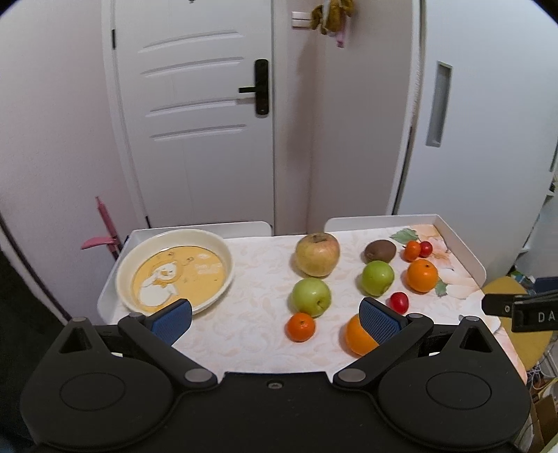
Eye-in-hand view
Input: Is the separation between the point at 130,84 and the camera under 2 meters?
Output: yes
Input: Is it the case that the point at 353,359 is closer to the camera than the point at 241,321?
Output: yes
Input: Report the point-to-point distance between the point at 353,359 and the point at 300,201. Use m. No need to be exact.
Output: 1.24
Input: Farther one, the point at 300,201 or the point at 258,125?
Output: point at 300,201
